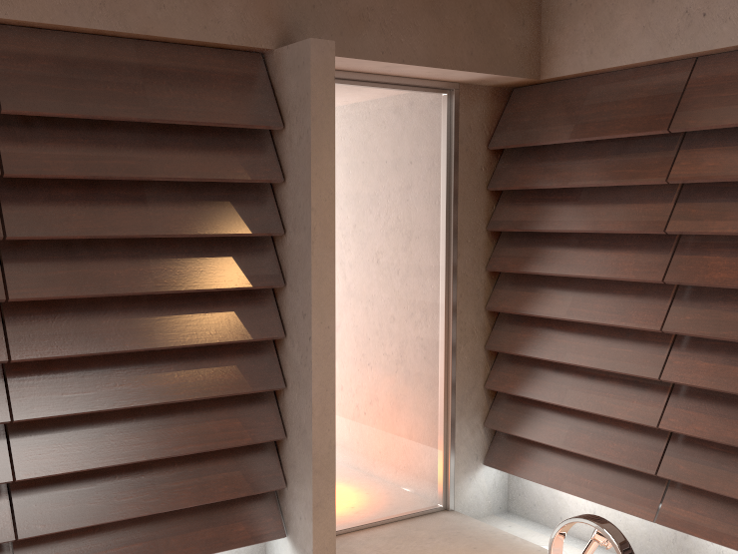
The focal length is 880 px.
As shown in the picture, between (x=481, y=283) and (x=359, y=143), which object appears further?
(x=481, y=283)

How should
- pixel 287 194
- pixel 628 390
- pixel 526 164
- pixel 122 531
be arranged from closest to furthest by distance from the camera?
pixel 122 531 → pixel 287 194 → pixel 628 390 → pixel 526 164

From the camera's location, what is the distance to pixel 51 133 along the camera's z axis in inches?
109

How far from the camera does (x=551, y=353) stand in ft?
12.9

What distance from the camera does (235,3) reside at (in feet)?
10.3

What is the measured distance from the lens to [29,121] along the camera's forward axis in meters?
2.76

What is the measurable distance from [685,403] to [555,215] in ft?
3.20

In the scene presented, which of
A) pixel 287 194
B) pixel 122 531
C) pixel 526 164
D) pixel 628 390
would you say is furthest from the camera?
pixel 526 164

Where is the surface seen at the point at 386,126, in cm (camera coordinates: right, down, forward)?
(7, -66, 389)

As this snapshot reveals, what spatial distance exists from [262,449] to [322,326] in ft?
1.82

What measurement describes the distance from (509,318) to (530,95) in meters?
1.04

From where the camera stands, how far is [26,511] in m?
2.76

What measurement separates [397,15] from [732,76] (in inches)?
49.9

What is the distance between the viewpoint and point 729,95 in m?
3.26

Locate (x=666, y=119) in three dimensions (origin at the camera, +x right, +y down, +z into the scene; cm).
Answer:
(113, -60, 343)

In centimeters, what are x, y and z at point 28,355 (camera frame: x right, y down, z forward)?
(-106, 24, 270)

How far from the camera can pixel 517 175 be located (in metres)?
4.08

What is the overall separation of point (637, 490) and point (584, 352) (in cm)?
60

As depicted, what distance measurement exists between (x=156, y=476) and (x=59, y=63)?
55.7 inches

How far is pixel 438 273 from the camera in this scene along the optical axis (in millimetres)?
4113

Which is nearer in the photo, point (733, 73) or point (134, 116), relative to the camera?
point (134, 116)

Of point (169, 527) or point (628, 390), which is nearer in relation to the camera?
point (169, 527)

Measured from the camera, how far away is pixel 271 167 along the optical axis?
3191 mm
